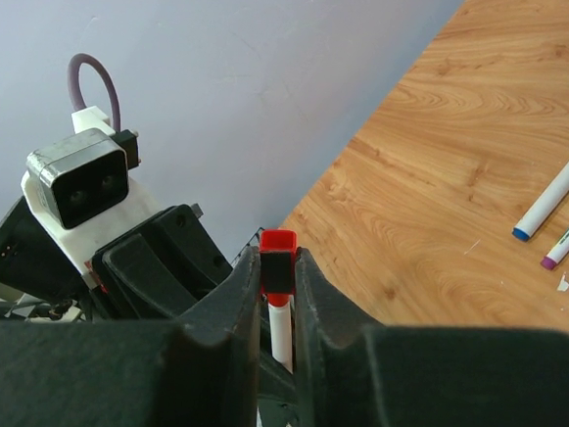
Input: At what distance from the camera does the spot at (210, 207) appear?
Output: Roughly 78.0 cm.
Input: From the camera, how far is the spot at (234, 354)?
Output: Roughly 5.7 cm.
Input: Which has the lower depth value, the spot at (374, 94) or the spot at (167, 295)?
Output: The spot at (167, 295).
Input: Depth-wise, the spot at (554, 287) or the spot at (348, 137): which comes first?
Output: The spot at (554, 287).
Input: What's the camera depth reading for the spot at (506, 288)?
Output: Roughly 34.2 cm.
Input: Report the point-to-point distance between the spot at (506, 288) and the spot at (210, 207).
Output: Roughly 56.8 cm.
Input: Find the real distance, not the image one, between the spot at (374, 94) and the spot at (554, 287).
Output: Roughly 55.2 cm.
